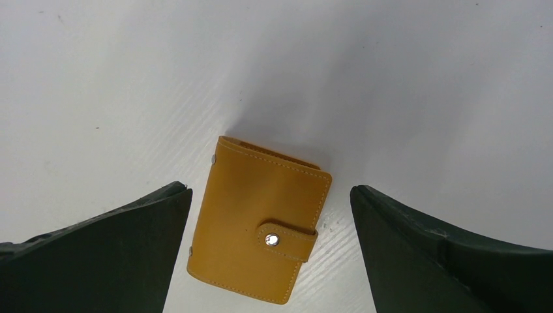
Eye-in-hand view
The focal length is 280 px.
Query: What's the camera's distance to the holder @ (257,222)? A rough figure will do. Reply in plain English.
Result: In this image, the depth of the holder @ (257,222) is roughly 19cm.
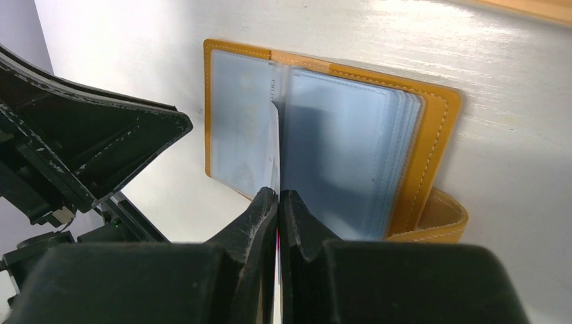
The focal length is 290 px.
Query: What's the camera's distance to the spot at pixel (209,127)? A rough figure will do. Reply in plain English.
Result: In this image, the depth of the spot at pixel (209,127) is roughly 23cm.
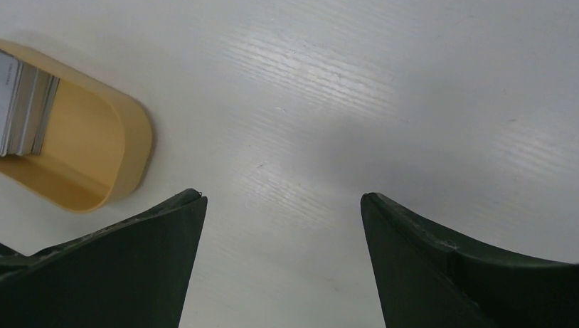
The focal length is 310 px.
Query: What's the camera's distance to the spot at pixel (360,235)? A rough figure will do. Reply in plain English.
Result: In this image, the depth of the spot at pixel (360,235) is roughly 25cm.
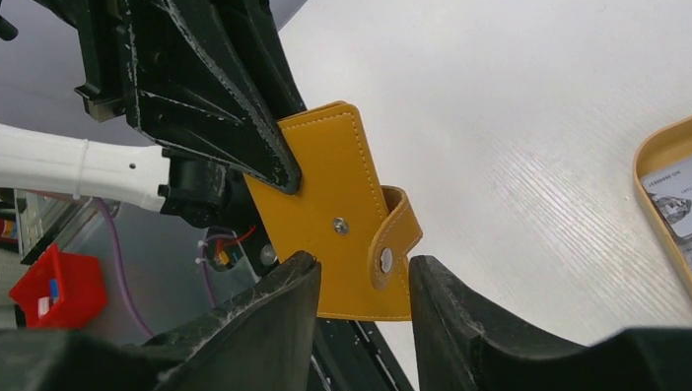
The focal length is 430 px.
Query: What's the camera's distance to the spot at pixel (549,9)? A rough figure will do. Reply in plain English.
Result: In this image, the depth of the spot at pixel (549,9) is roughly 46cm.
